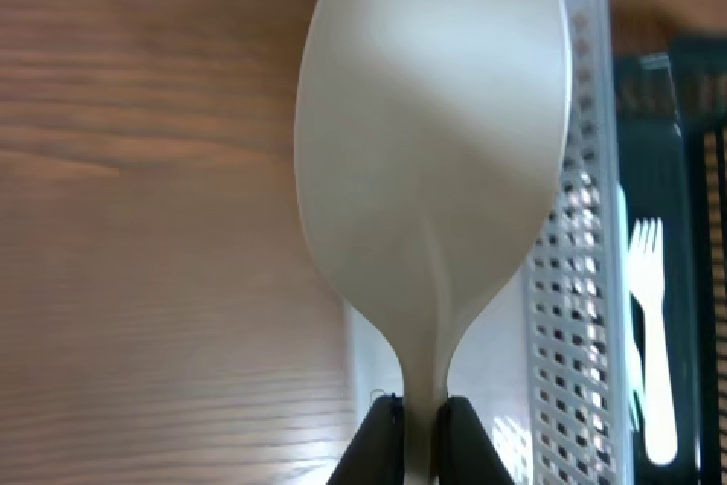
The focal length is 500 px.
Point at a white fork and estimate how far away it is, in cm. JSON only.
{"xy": [646, 270], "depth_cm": 32.9}
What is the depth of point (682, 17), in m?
0.347
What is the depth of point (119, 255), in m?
0.275
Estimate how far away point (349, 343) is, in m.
0.299
